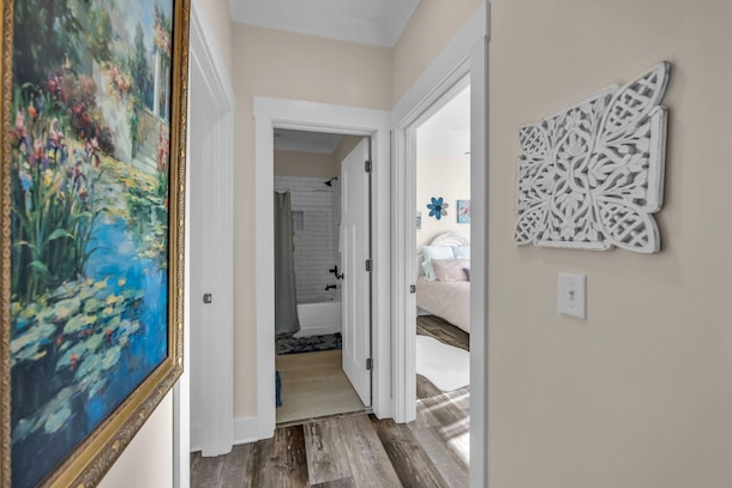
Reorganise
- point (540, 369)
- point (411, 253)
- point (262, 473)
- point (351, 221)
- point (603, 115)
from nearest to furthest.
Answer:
1. point (603, 115)
2. point (540, 369)
3. point (262, 473)
4. point (411, 253)
5. point (351, 221)

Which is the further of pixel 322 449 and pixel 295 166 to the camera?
pixel 295 166

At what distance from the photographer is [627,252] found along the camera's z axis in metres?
0.80

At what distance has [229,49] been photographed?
1908 mm

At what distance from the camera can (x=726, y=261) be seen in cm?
62

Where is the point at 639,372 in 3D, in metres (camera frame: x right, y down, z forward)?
(0.63, 0.30, 0.78)

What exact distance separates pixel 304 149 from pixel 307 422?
3.67 metres

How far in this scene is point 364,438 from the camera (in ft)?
6.67

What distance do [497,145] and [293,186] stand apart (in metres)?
3.95

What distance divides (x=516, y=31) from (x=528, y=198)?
574 mm

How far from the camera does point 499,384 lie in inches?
48.2

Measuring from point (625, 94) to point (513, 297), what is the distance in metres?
0.66

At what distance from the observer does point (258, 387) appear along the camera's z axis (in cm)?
203

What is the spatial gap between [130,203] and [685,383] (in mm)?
1180

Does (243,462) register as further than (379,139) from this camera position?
No

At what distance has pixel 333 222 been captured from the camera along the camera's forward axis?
5057mm

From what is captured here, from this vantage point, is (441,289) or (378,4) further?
(441,289)

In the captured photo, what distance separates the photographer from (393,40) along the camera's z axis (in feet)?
7.41

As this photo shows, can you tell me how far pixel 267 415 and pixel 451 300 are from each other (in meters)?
2.76

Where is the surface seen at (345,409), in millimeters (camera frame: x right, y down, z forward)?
(-151, 1173, 2345)

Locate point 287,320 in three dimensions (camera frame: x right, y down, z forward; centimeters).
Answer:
(-94, 91, 394)

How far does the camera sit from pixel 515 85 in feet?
3.73

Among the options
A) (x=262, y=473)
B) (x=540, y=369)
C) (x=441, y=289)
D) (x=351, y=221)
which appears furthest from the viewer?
(x=441, y=289)
